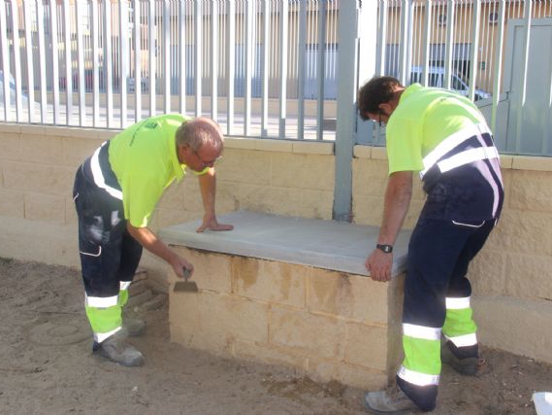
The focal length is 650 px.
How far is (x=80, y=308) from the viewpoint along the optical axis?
5.16 meters

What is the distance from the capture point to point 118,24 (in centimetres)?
546

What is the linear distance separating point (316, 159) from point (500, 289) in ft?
4.88

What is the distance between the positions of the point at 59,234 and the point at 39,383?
2.30 metres

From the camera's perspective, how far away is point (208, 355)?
4243mm

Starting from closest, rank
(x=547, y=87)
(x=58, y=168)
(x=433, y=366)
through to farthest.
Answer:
1. (x=433, y=366)
2. (x=547, y=87)
3. (x=58, y=168)

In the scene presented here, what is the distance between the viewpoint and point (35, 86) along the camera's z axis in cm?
636

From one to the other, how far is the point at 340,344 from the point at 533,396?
1082 millimetres

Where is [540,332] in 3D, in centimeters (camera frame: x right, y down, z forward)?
(162, 76, 397)

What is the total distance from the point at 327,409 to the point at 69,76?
3.79 metres

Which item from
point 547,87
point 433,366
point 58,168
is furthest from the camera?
point 58,168

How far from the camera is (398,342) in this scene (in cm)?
378

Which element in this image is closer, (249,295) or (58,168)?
(249,295)

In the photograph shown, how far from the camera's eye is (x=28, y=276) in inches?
231

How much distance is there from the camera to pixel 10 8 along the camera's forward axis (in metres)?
6.07

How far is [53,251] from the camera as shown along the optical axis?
6.06m

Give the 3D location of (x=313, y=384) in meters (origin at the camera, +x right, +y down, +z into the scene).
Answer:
(0.22, 1.03, 3.83)

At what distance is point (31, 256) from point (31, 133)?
1.16 metres

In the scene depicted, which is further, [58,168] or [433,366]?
[58,168]

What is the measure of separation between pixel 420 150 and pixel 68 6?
152 inches

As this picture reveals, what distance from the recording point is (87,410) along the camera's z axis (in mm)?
3575

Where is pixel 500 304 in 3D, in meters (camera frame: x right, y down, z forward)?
(1.41, 0.61, 4.09)
